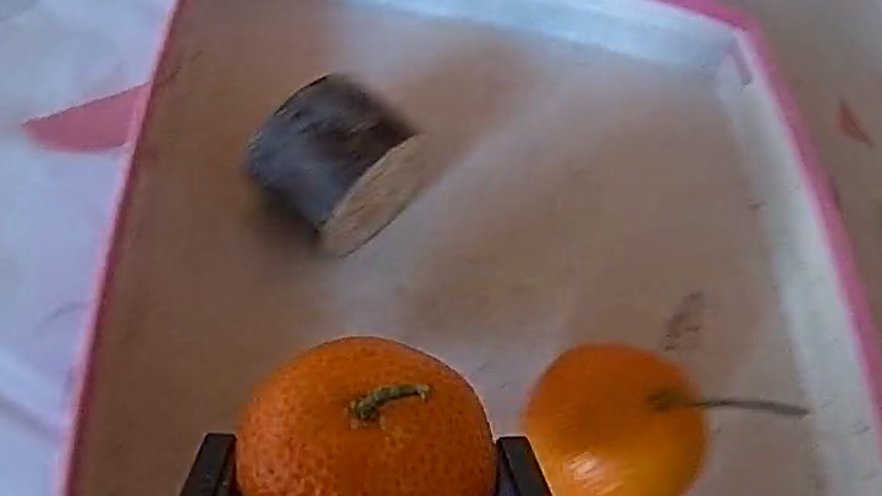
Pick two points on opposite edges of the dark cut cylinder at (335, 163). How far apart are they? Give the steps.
Real size ≈ 3.4 cm
Endpoints: (284, 215), (393, 106)
Size in the image = √((393 - 284)² + (215 - 106)²) = 154 px
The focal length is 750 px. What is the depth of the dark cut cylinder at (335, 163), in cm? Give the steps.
Distance = focal length · real size / size in the image = 750 · 3.4 / 154 = 16.6 cm
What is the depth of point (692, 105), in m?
0.239
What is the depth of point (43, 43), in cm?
20.6
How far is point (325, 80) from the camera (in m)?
0.165
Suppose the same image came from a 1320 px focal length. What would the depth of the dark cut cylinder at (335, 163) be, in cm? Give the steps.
Distance = focal length · real size / size in the image = 1320 · 3.4 / 154 = 29.1 cm
